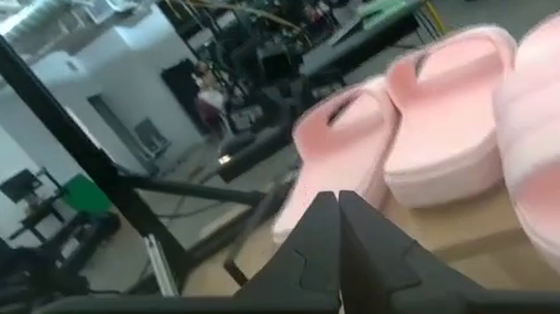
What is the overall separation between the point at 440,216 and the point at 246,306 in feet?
0.749

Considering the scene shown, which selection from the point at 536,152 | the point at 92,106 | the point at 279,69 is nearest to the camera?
the point at 536,152

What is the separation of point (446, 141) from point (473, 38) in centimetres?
11.5

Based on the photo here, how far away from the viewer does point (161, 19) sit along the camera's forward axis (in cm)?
465.6

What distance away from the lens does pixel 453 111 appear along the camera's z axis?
0.291m

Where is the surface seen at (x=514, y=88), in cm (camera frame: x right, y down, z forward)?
(11.6, -3.4, 19.6)

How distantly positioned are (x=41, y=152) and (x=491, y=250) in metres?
5.382

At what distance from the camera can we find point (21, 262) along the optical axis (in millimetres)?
794

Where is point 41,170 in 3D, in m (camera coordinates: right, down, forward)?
(-2.694, 0.146, 4.822)

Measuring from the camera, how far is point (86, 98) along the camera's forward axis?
464.6 cm

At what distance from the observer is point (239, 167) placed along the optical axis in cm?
119.5

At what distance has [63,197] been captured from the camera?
16.230 ft

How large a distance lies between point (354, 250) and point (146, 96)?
502.0cm

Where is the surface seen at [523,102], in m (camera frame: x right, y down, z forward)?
(0.114, -0.025, 0.186)

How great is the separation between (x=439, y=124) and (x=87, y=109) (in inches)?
195.08

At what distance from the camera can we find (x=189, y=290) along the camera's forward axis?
2.538 feet

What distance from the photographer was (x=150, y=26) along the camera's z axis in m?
4.655

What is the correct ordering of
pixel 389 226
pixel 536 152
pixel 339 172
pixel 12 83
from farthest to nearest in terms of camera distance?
1. pixel 12 83
2. pixel 339 172
3. pixel 536 152
4. pixel 389 226

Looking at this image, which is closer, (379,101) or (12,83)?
(379,101)

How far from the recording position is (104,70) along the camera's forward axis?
4655mm

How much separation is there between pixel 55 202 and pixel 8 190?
0.487 metres

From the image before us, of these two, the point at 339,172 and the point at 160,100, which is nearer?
the point at 339,172
